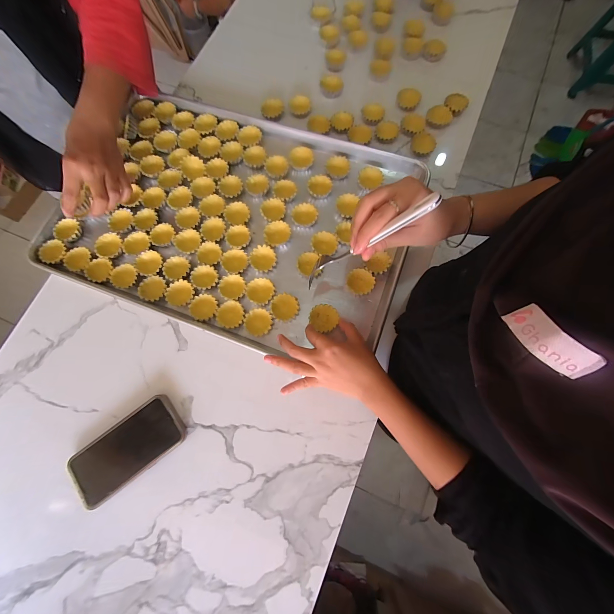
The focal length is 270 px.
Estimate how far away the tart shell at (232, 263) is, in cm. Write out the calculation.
Opposite edges: (220, 261), (248, 261)
True size across the view ≈ 4.7 cm
Size in pixels = 248 − 220 = 28 px
Depth = focal length × true size / size in pixels = 270 × 4.7 / 28 = 45.3 cm
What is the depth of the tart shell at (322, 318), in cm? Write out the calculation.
Opposite edges: (308, 318), (339, 318)
True size across the view ≈ 4.9 cm
Size in pixels = 339 − 308 = 31 px
Depth = focal length × true size / size in pixels = 270 × 4.9 / 31 = 42.7 cm
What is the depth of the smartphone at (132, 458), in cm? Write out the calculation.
Opposite edges: (76, 488), (178, 414)
True size across the view ≈ 18.4 cm
Size in pixels = √((178 − 76)² + (488 − 414)²) = 126 px
Depth = focal length × true size / size in pixels = 270 × 18.4 / 126 = 39.4 cm
